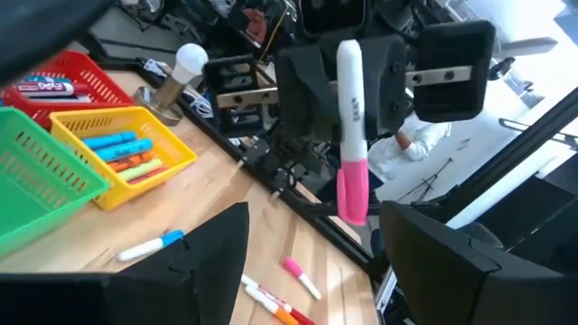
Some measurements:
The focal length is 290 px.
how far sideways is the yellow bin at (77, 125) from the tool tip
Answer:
25.3 centimeters left
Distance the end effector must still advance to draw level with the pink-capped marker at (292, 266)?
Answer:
30.4 centimeters
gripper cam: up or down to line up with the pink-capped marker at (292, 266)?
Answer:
down
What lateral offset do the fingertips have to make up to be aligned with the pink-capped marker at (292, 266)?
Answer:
0.9 centimeters left
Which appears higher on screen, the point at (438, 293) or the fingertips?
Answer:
the fingertips
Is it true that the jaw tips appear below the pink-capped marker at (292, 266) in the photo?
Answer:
no
